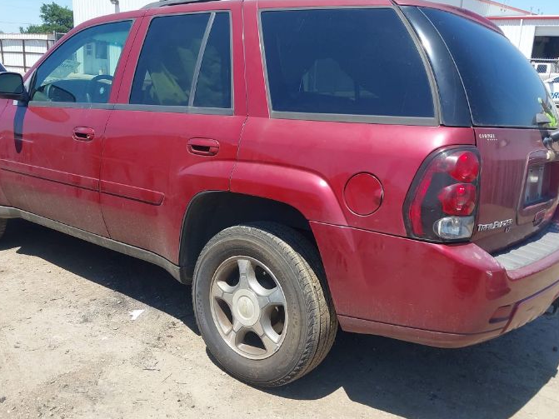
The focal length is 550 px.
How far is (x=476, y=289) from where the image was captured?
2282mm

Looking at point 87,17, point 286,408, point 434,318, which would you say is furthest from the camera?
point 87,17

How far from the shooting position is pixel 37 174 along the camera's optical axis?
393 cm

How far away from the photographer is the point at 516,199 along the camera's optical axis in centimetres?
258

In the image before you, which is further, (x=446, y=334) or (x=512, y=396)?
(x=512, y=396)

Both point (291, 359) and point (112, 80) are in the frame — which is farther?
point (112, 80)

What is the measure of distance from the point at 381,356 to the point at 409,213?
1364mm

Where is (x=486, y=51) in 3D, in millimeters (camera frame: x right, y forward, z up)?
(1035, 2760, 794)

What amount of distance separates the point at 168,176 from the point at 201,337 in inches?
42.6

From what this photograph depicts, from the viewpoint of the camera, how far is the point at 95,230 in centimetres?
371

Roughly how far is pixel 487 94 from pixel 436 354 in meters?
1.67

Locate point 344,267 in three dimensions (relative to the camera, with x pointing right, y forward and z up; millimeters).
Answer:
(293, 2509, -263)

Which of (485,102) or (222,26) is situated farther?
(222,26)

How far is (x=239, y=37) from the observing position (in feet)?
9.78

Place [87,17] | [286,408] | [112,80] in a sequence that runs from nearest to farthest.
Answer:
[286,408]
[112,80]
[87,17]

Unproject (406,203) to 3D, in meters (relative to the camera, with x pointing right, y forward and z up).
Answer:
(0.53, 2.30, 0.03)

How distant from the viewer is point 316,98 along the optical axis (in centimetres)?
269

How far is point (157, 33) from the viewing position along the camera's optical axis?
3424 mm

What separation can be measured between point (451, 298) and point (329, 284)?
558mm

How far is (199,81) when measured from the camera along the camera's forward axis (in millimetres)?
3110

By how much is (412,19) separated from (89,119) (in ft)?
7.04

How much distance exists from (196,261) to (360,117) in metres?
1.34

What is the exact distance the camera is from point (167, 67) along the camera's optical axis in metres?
3.33
